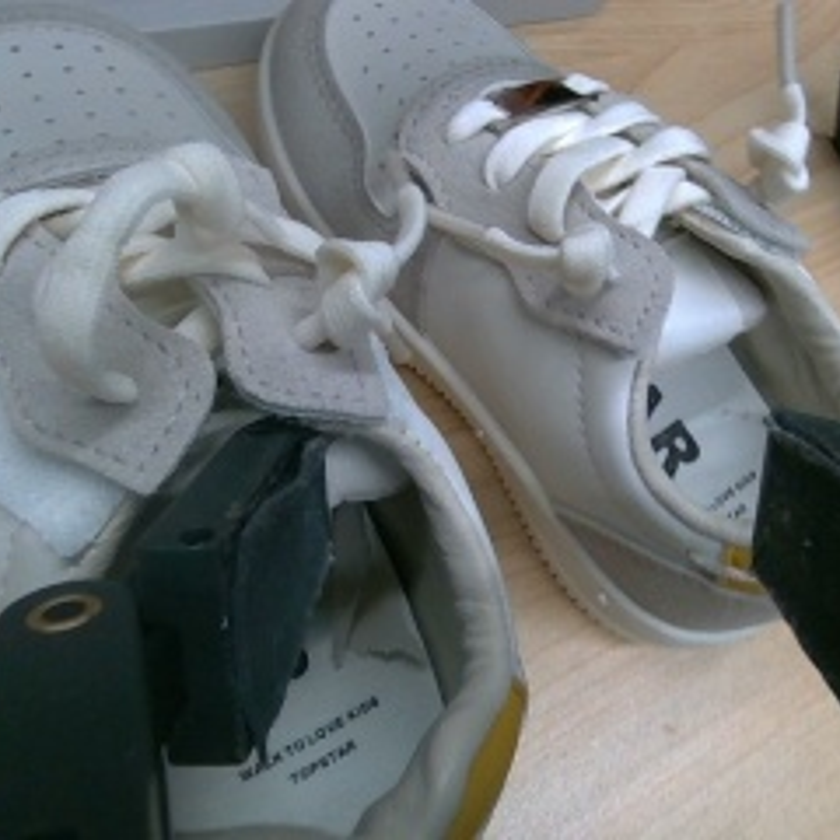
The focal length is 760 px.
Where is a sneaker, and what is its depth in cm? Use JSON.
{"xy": [614, 320], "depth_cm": 11.6}
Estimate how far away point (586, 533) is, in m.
0.14
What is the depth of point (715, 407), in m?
0.16
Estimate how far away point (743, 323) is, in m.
0.15
